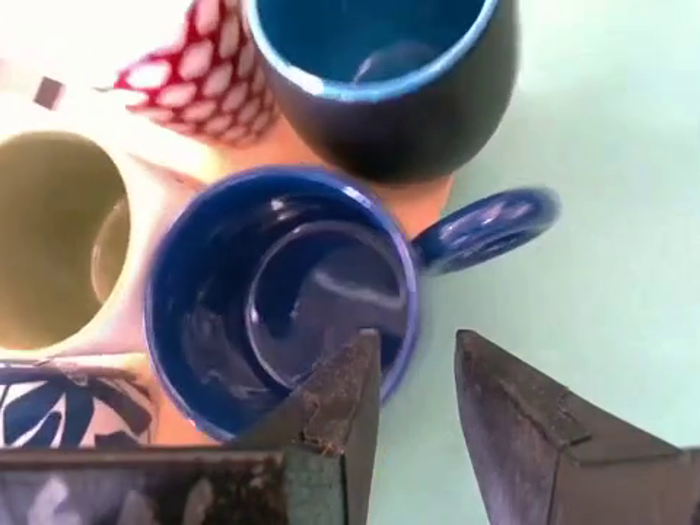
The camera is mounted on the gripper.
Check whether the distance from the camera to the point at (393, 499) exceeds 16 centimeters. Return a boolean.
true

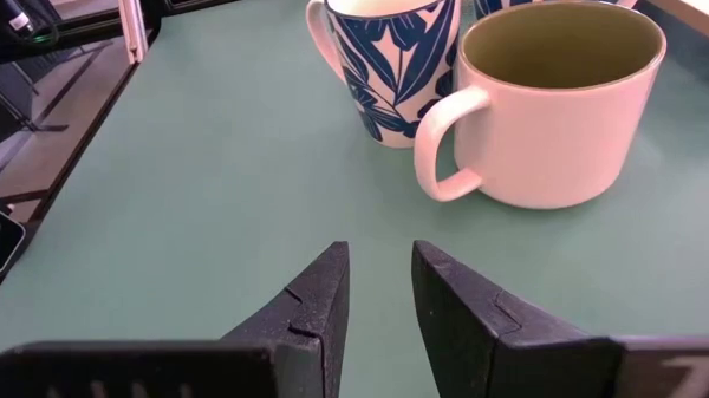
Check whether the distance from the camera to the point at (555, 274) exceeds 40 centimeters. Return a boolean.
false

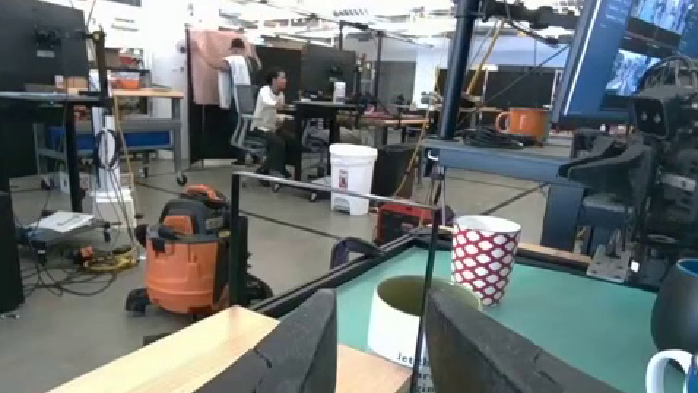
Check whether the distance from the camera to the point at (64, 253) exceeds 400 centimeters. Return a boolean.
false

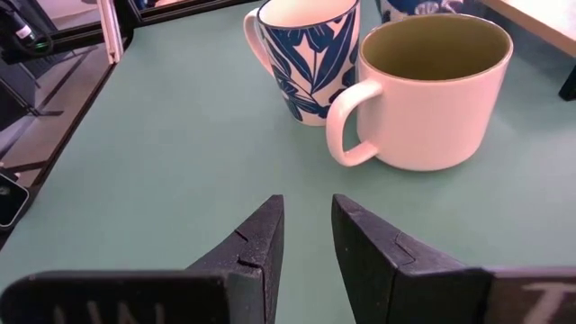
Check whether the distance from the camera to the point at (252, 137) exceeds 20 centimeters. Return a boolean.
true

